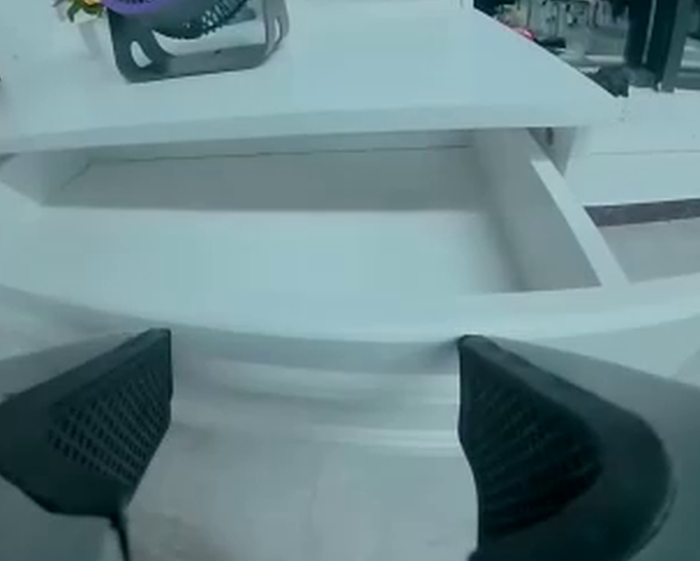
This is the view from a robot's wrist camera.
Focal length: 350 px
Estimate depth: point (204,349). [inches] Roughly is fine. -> 5
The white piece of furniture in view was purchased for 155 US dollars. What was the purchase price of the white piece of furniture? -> The white piece of furniture was purchased for 155 US dollars.
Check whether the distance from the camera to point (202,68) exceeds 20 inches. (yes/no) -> no
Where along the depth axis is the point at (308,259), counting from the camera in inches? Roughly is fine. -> 8
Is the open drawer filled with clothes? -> No, the drawer is empty.
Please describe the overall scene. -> A white piece of furniture is seen from above, with a compartment pulled out beneath its top surface. Two dark gripper fingers with textured pads extend from the lower part of the view. Various items stand on the surface and in the background, and the image has a bluish-green tint.
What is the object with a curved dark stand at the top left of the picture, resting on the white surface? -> It appears to be a small fan.
